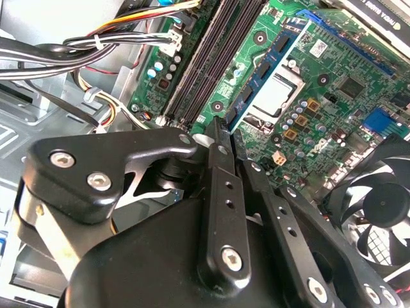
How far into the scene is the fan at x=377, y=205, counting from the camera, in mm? 203 mm
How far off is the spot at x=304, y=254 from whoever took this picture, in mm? 78 mm
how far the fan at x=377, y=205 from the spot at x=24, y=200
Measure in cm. 23.4 cm
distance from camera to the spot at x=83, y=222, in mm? 72 mm
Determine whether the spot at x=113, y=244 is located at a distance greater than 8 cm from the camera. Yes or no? no
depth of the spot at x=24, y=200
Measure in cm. 7.7 cm
